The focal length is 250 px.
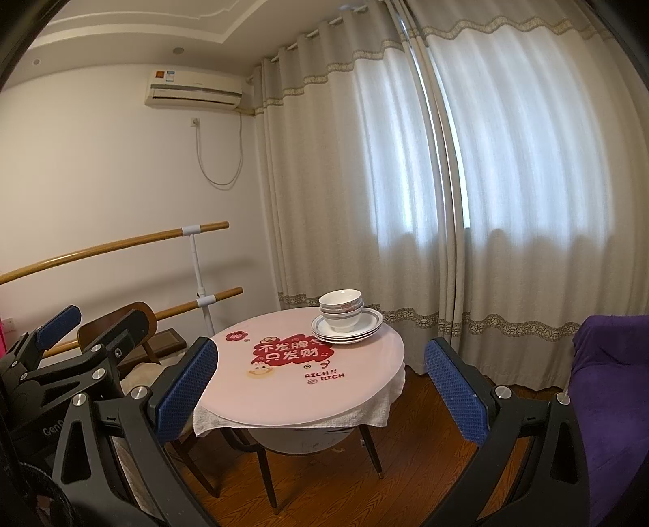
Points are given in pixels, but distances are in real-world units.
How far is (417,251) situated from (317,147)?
94.5cm

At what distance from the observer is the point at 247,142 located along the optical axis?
6.816ft

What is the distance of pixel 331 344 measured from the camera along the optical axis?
67.1 cm

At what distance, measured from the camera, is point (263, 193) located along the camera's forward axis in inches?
85.28

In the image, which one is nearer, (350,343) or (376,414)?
(376,414)

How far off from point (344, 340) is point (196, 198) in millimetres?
1733

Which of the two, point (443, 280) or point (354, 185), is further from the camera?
point (354, 185)

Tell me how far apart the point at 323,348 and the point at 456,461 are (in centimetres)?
85.4

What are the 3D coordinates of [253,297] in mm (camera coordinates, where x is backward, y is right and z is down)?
(-2233, -594, 247)

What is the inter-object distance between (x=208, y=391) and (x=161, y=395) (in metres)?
0.52

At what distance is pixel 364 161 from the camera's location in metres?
1.41

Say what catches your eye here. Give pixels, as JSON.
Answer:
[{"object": "purple-covered seat", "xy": [608, 389]}]

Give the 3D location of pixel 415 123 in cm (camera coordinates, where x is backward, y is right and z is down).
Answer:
(-108.8, 50.2, -76.8)

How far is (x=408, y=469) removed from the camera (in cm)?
77.2

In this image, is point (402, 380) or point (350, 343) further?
point (350, 343)

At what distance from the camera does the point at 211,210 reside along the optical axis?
6.229ft

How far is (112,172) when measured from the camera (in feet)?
4.08

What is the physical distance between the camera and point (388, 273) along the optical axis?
4.741 feet
